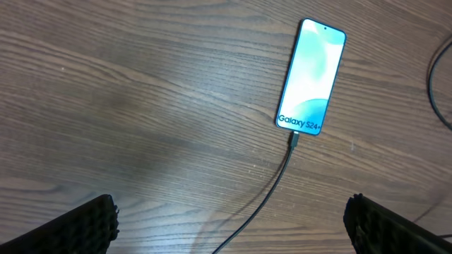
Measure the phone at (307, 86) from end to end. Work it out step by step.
Real span ~ 15.5 cm
Opposite edges: (296, 130), (325, 24)
Span in the image = sqrt((325 - 296)**2 + (130 - 24)**2) = 110 px
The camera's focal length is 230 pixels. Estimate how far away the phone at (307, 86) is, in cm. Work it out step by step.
Distance from the camera = focal length * real span / span in the image = 230 * 15.5 / 110 = 32.4 cm
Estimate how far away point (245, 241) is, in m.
0.352
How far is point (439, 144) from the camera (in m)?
0.416
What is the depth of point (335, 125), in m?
0.359
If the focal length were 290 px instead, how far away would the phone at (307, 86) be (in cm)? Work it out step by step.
Distance from the camera = focal length * real span / span in the image = 290 * 15.5 / 110 = 40.9 cm
